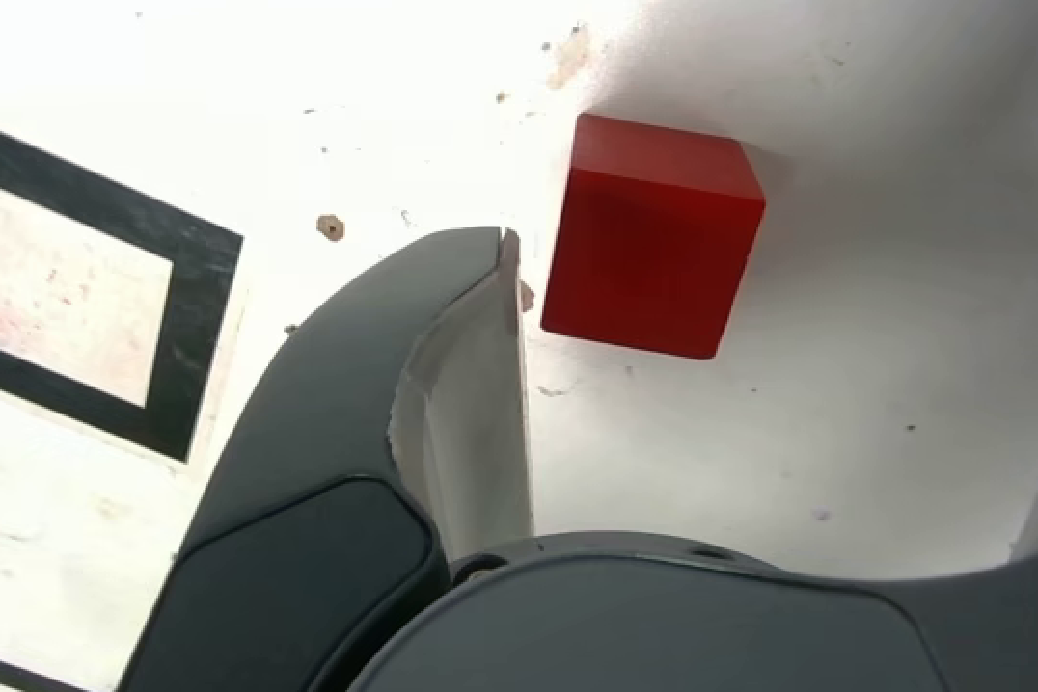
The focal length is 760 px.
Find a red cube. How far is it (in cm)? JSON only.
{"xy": [651, 236], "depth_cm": 15.6}
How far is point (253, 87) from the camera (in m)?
0.191
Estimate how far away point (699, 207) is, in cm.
15.2
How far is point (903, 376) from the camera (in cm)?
21.0
